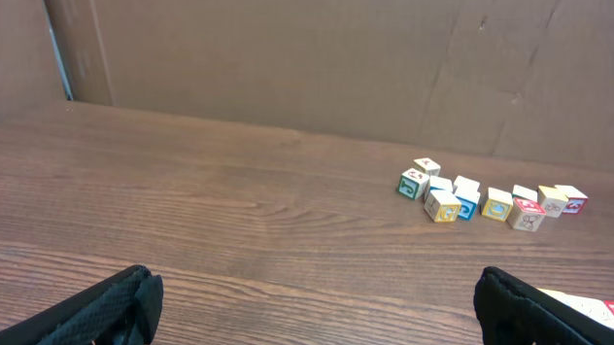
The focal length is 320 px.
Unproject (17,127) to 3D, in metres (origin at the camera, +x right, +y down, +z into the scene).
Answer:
(-0.484, -0.075, 0.523)

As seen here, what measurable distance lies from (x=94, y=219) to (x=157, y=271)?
0.384 ft

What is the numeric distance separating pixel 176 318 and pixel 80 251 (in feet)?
0.436

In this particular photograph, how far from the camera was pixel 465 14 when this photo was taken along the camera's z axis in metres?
0.502

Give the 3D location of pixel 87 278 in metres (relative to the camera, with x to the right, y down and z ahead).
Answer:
(-0.198, 0.096, 0.282)

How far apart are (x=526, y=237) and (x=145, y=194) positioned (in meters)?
0.486

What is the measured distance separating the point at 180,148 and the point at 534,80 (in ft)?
2.010

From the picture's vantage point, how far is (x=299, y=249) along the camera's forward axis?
13.45 inches

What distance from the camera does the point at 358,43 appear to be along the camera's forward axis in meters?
0.546

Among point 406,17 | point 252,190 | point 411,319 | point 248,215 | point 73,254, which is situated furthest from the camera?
point 406,17

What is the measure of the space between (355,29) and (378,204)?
307 millimetres

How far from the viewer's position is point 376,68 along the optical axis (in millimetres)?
562

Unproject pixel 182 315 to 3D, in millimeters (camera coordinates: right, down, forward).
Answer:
(-104, 119, 260)

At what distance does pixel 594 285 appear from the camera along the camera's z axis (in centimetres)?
33.6

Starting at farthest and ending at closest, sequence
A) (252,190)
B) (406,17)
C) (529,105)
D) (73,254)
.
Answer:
1. (529,105)
2. (406,17)
3. (252,190)
4. (73,254)

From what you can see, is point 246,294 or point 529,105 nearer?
point 246,294

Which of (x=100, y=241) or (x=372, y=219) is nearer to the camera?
(x=100, y=241)

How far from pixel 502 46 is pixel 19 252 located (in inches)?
27.57

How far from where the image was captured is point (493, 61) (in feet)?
1.745

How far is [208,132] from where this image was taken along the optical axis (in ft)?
1.905

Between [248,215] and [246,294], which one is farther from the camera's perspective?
[248,215]

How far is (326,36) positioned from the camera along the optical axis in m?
0.549

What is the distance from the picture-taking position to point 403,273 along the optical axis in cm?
32.5
